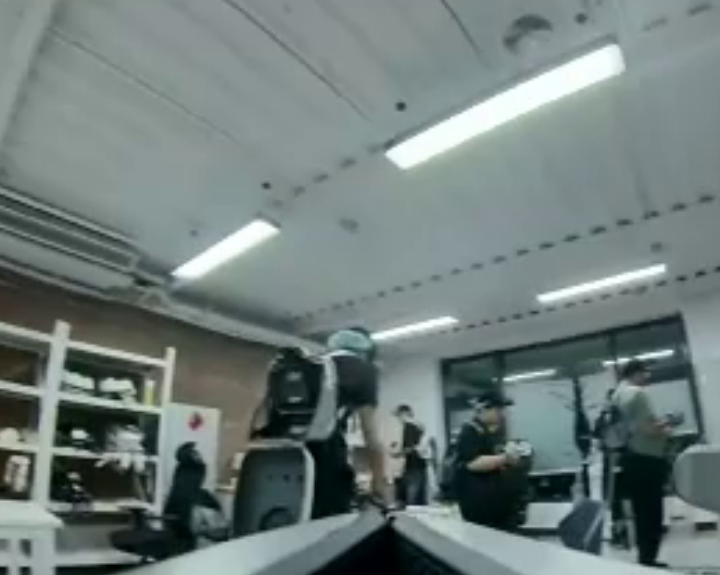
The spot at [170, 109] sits 227 cm from the camera.
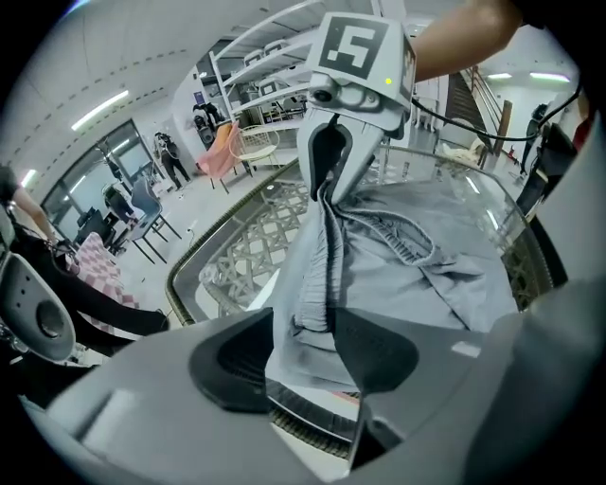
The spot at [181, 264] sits 19 cm from the camera.
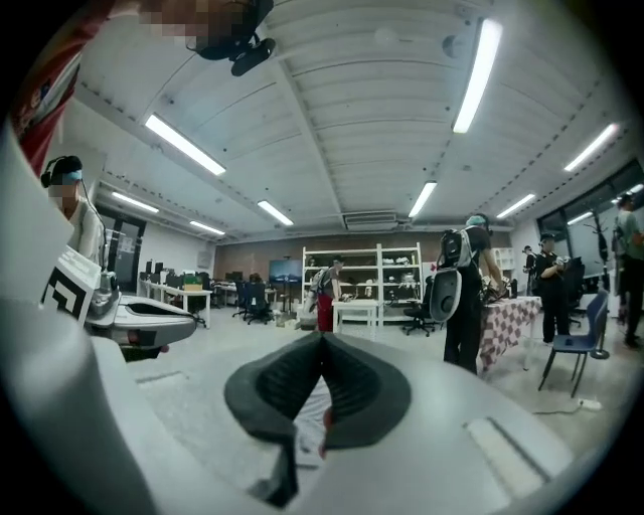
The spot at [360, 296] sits 377 cm from the camera.
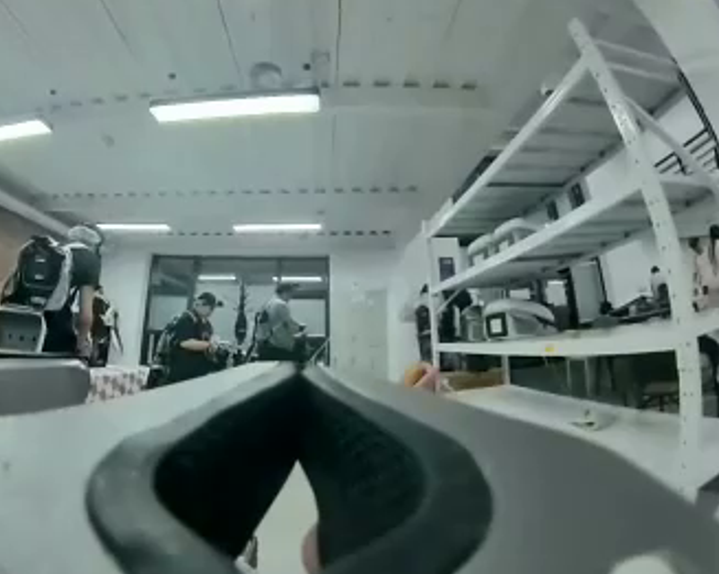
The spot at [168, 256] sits 507 cm from the camera.
